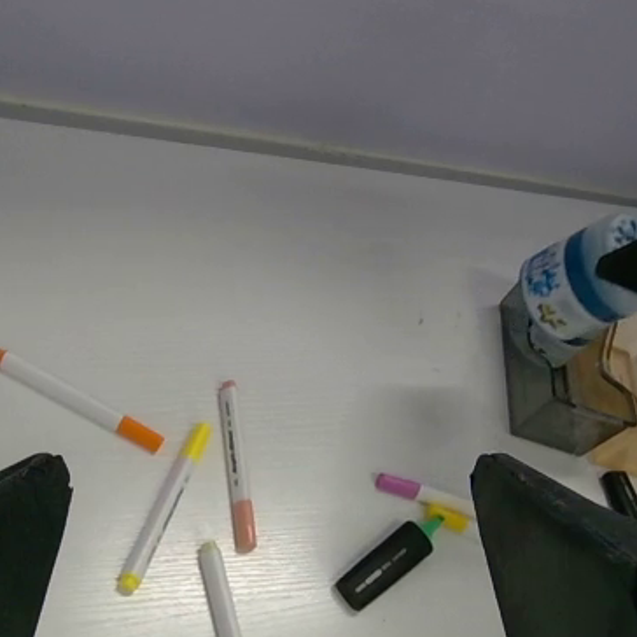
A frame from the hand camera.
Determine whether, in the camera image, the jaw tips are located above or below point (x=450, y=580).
above
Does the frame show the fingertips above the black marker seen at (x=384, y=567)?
yes
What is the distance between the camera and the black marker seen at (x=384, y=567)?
~449 mm
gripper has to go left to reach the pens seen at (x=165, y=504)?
yes
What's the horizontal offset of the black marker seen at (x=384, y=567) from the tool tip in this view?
64 mm to the right
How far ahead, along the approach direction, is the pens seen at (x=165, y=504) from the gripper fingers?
~133 mm
